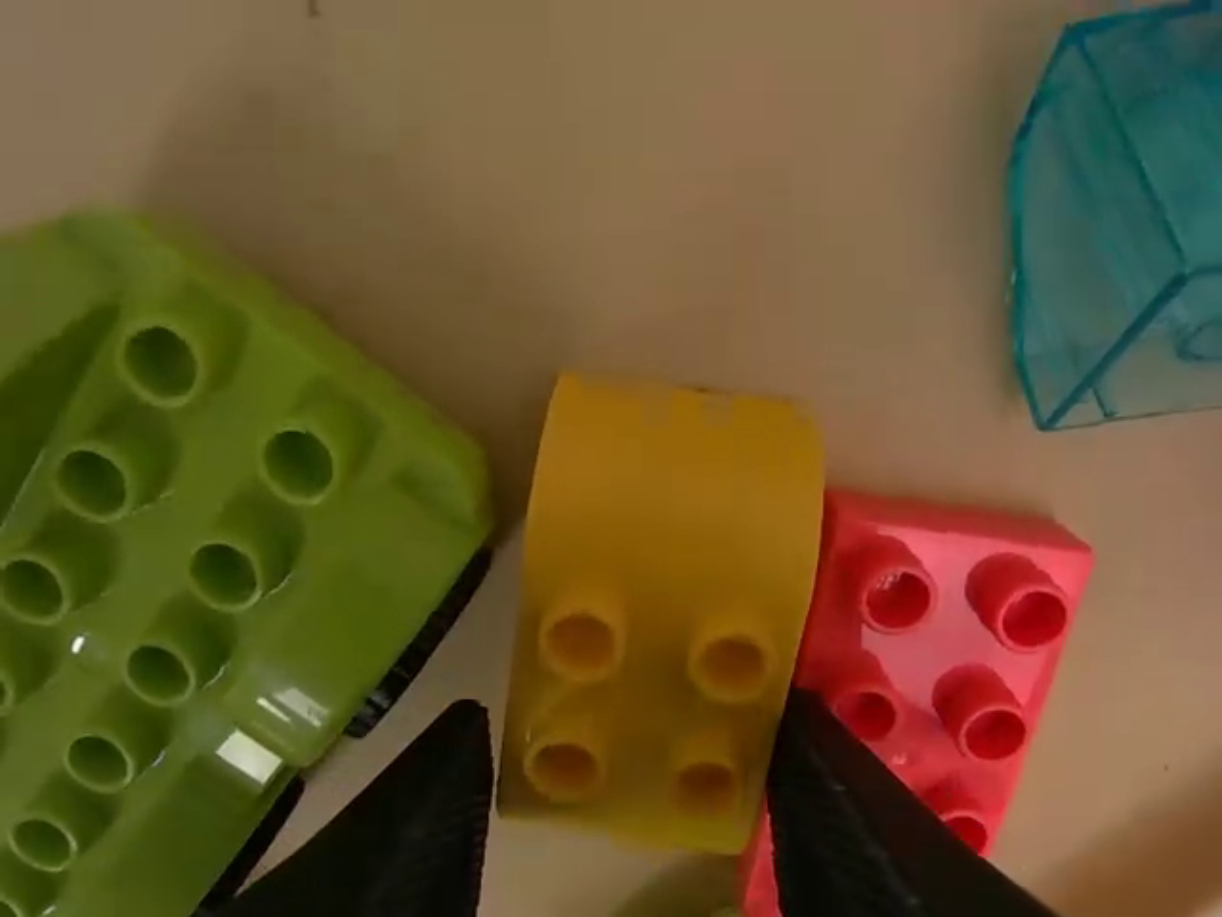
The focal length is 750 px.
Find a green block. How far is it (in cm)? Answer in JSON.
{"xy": [230, 556], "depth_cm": 8.1}
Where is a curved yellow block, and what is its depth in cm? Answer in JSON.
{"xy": [669, 490], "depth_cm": 7.8}
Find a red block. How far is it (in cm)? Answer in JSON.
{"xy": [965, 660], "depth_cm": 9.4}
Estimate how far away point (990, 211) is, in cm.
8.8
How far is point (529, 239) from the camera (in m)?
0.092
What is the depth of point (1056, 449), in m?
0.095
